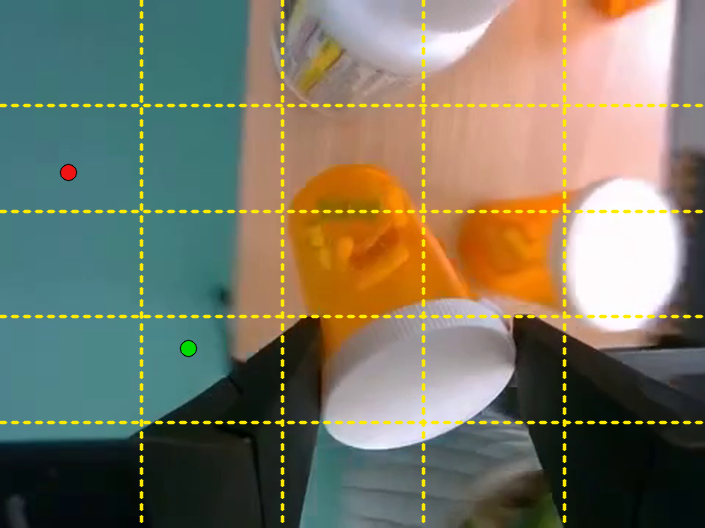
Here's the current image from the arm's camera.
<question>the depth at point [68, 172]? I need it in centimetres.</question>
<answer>28.2 cm</answer>
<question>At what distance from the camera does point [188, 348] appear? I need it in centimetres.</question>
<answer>30.6 cm</answer>
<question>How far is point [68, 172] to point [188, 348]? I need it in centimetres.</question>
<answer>12.3 cm</answer>
